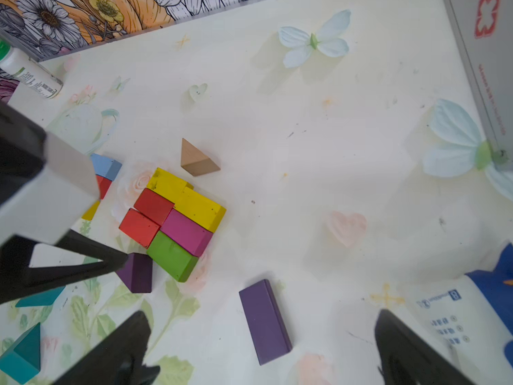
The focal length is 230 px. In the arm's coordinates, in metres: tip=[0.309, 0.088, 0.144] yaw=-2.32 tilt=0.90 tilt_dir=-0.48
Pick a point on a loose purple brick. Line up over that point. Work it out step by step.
Loose purple brick: at (263, 321)
Spot straight below the gripper: (308, 304)
Gap right in the image: about -0.040 m
Gap up in the image: about -0.014 m
Image right, in the arm's axes = (cos(yaw), sin(yaw)) = (cos(-2.32), sin(-2.32)) = (-0.681, -0.732)
Image up, in the arm's axes = (-sin(yaw), cos(yaw)) = (0.732, -0.681)
Move = gap right * image right + gap up * image up = -0.040 * (-0.681, -0.732) + (-0.014) * (0.732, -0.681) = (0.017, 0.039) m
New position = tip + move = (0.309, 0.088) + (0.017, 0.039) = (0.326, 0.127) m
Length of the move = sqrt(0.017^2 + 0.039^2) = 0.043 m
Already lined up (within 0.02 m)? 0.043 >= 0.02, so no
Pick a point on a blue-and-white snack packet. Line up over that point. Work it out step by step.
Blue-and-white snack packet: at (506, 329)
Spot straight below the gripper: (308, 304)
Gap right in the image: about 0.126 m
Gap up in the image: about -0.010 m
Image right, in the arm's axes = (cos(yaw), sin(yaw)) = (cos(-2.32), sin(-2.32)) = (-0.681, -0.732)
Image up, in the arm's axes = (-sin(yaw), cos(yaw)) = (0.732, -0.681)
Move = gap right * image right + gap up * image up = 0.126 * (-0.681, -0.732) + (-0.010) * (0.732, -0.681) = (-0.093, -0.085) m
New position = tip + move = (0.309, 0.088) + (-0.093, -0.085) = (0.216, 0.003) m
Length of the move = sqrt((-0.093)^2 + (-0.085)^2) = 0.126 m
Already lined up (within 0.02 m)? 0.126 >= 0.02, so no
